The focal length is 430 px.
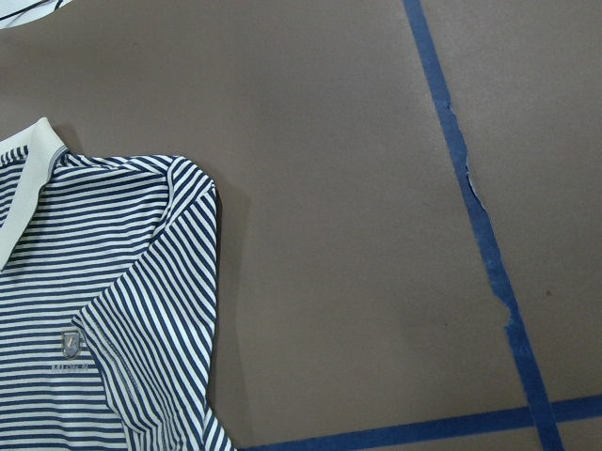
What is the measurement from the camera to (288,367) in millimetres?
269

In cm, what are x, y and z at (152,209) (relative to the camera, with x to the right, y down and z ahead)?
(-11.0, -1.1, 32.2)

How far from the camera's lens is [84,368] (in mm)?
321

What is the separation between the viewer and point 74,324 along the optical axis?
0.33 metres

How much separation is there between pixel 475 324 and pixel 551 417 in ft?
0.18

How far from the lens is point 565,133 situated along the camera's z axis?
23.9cm

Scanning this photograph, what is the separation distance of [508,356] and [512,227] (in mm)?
69

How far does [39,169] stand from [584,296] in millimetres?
396

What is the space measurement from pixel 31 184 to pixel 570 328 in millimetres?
398

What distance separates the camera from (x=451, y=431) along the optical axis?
0.762 feet

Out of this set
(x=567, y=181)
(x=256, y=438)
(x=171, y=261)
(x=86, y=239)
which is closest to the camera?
(x=567, y=181)

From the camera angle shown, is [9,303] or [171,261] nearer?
[171,261]

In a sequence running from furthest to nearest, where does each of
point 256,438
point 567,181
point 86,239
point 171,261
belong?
point 86,239 > point 171,261 > point 256,438 > point 567,181

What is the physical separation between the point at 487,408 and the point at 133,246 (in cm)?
25.6

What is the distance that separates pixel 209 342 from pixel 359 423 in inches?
4.20

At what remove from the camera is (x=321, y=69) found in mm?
300

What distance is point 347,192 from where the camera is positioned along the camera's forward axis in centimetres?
27.7

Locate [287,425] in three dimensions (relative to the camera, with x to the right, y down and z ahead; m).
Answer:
(-0.009, 0.122, 0.263)

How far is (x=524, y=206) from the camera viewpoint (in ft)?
0.79

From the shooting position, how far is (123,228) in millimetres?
331

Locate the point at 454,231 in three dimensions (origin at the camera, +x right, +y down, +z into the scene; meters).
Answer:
(0.088, 0.004, 0.250)

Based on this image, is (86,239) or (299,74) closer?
(299,74)

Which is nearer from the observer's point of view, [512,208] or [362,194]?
[512,208]
